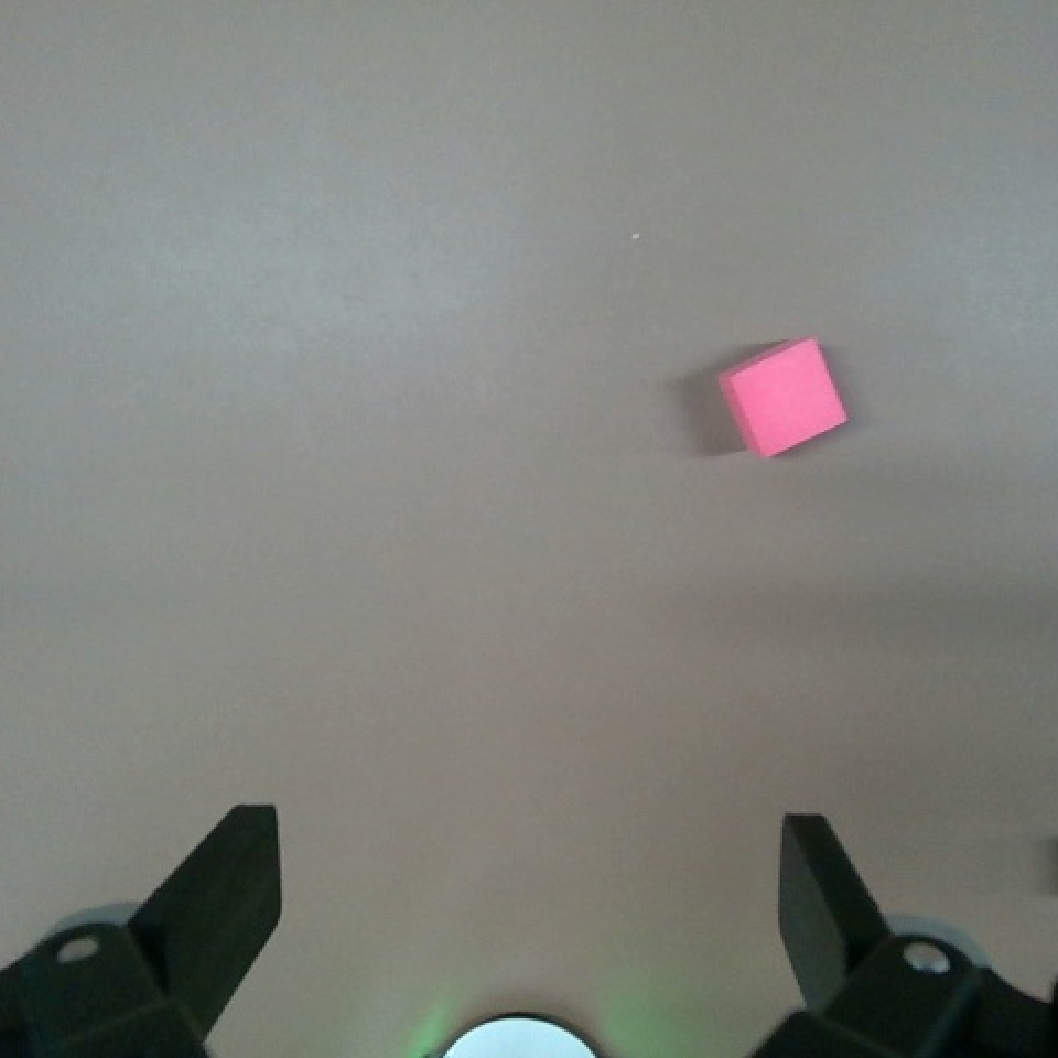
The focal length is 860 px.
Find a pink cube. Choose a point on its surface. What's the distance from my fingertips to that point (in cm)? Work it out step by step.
Where the fingertips would meet: at (530, 861), depth ≈ 16.4 cm
Pink cube: at (781, 395), depth ≈ 55.6 cm
Ahead = object depth − fingertip depth = 55.6 − 16.4 = 39.2 cm
Right of the fingertips ≈ 13.9 cm
Down from the fingertips ≈ -15.5 cm
Total distance = √(ahead² + right² + down²) = √(39.2² + 13.9² + (-15.5)²) = 44.4 cm
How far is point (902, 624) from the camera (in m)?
0.645
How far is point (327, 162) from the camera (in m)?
0.587
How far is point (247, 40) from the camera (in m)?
0.572
